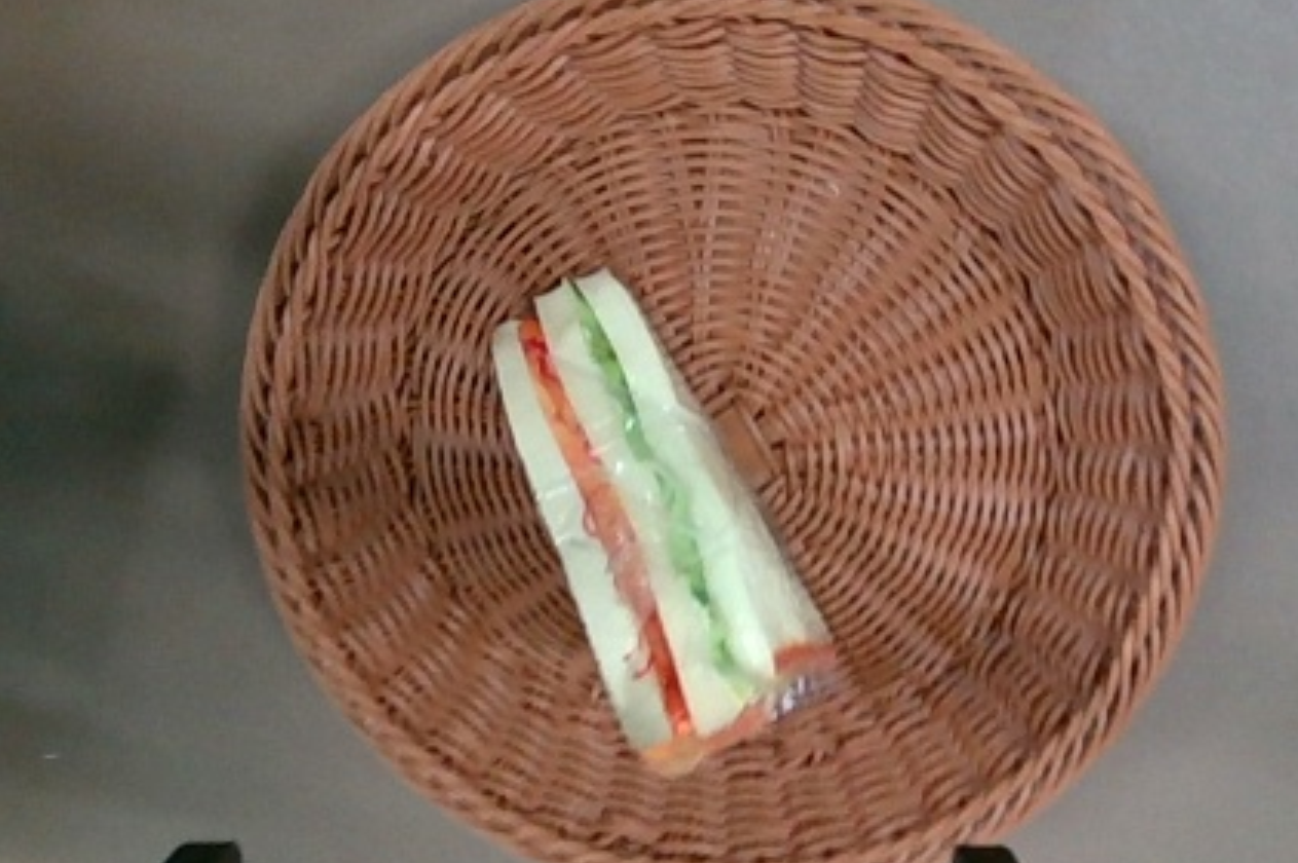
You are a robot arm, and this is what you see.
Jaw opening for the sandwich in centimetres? approximately 5.5 centimetres
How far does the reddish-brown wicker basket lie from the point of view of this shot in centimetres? approximately 35.4 centimetres
